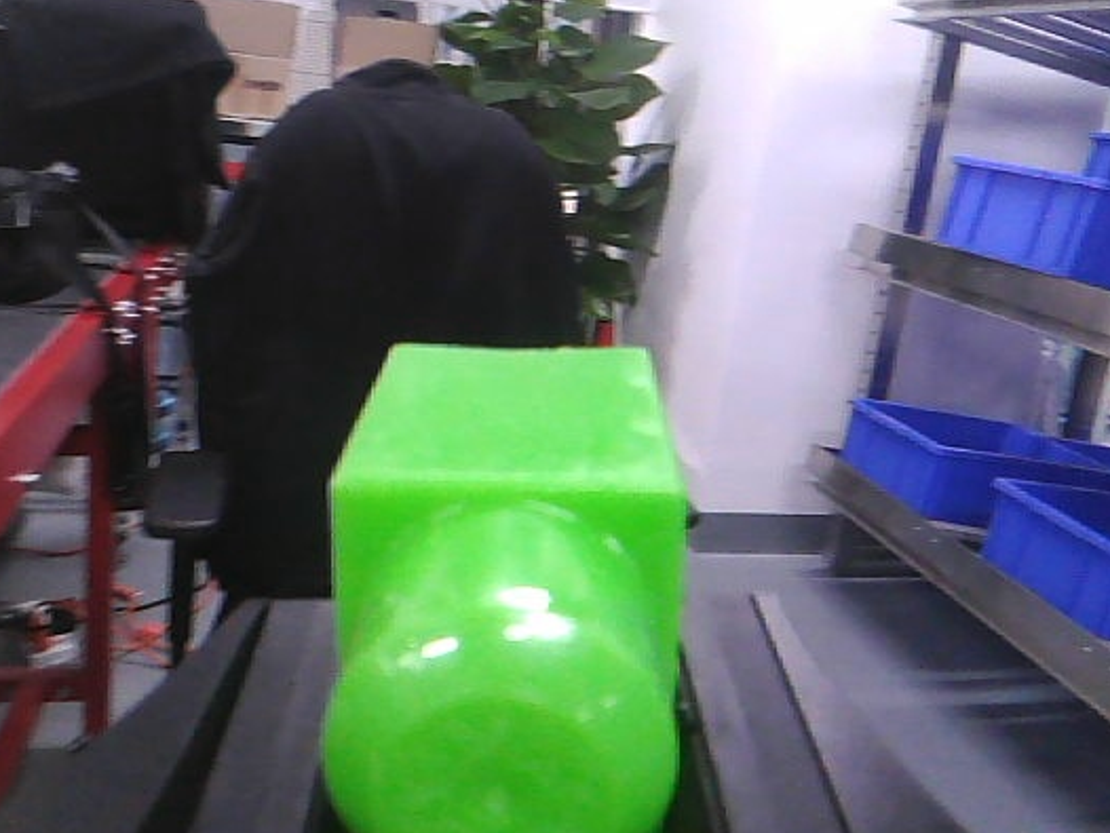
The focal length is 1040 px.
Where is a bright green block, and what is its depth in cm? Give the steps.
Location: (505, 540)
Endpoints: (335, 629), (679, 640)
Apparent span = sqrt((679 - 335)^2 + (640 - 629)^2) = 344 px
Real span: about 2.9 cm
Depth = focal length * real span / apparent span = 1040 * 2.9 / 344 = 8.8 cm
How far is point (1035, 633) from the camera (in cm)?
181.0
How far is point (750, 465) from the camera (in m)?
2.588
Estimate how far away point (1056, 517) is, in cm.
183.2
